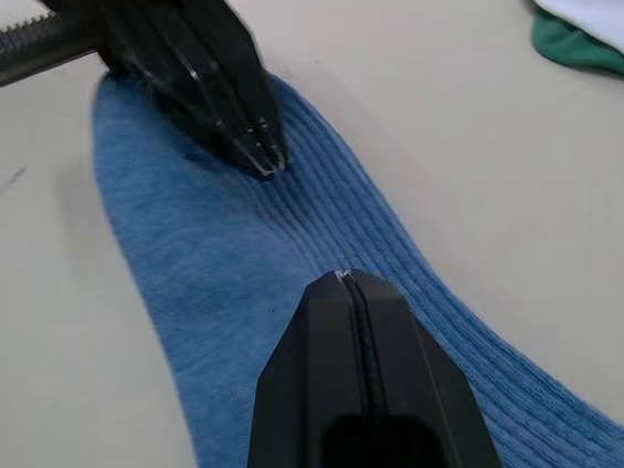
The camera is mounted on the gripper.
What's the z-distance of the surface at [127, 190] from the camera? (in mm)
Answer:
approximately 128 millimeters
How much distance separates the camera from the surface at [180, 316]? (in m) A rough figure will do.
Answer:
approximately 0.11 meters
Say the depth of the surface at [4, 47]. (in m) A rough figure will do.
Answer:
approximately 0.13 meters
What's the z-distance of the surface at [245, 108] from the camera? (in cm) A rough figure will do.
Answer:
approximately 13 centimeters
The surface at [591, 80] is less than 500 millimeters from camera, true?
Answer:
yes
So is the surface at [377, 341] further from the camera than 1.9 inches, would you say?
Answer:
yes
